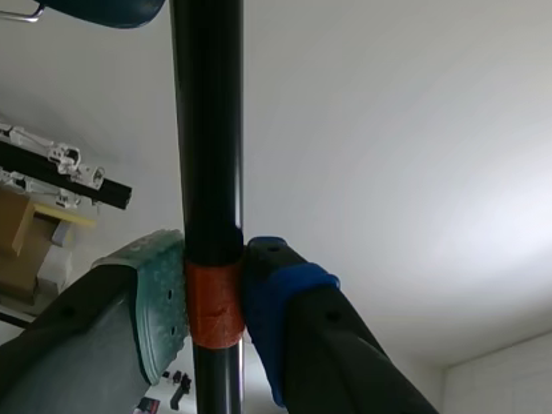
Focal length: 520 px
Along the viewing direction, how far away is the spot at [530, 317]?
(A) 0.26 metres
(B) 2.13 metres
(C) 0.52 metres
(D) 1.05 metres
(B)
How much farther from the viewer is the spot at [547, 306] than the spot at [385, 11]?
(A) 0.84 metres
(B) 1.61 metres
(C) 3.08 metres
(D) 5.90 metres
(A)
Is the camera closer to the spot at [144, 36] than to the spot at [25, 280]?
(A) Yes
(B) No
(A)
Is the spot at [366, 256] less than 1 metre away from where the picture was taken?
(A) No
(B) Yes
(A)
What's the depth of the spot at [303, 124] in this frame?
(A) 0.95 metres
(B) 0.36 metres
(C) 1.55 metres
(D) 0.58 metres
(C)
